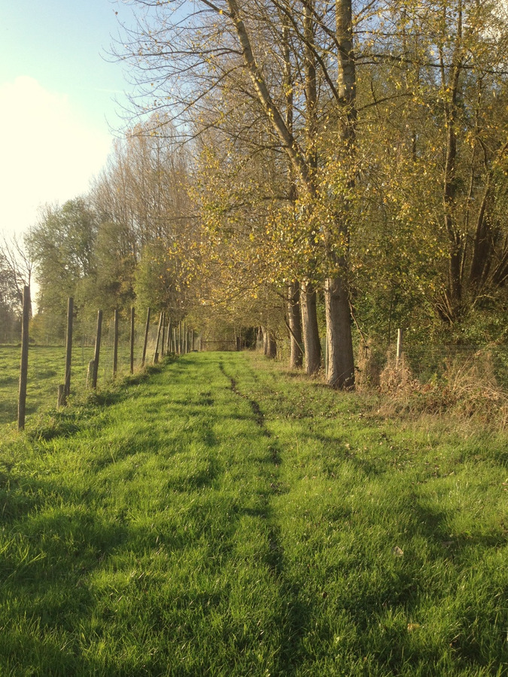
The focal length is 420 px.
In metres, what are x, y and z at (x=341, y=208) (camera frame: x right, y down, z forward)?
(1.83, -2.72, 8.73)

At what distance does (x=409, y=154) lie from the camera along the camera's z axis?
10297 millimetres

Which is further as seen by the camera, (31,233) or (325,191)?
(31,233)

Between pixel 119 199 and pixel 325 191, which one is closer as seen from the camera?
pixel 325 191

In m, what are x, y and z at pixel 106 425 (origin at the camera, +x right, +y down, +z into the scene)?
(-2.49, 1.47, 7.05)

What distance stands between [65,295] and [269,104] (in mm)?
36681

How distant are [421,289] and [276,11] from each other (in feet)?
25.1

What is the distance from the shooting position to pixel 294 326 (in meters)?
18.4

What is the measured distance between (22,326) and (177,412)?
3118 millimetres

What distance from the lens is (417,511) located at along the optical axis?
4133 mm

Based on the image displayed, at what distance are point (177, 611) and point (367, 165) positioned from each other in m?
8.86

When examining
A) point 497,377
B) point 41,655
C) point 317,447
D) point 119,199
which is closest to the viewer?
point 41,655

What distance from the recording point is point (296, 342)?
59.6 ft

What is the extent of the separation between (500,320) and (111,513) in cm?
1085

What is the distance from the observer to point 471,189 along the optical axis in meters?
12.6

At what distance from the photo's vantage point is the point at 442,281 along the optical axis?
13.2 metres

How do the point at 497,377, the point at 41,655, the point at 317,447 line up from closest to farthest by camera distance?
the point at 41,655 → the point at 317,447 → the point at 497,377

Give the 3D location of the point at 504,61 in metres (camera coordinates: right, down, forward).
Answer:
(6.24, -6.90, 10.38)

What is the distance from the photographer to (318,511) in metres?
4.03

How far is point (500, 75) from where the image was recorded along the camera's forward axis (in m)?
10.5

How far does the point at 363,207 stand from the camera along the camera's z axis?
9.42 m

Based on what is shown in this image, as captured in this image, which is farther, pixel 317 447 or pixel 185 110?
pixel 185 110

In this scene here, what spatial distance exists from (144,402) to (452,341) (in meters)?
9.01
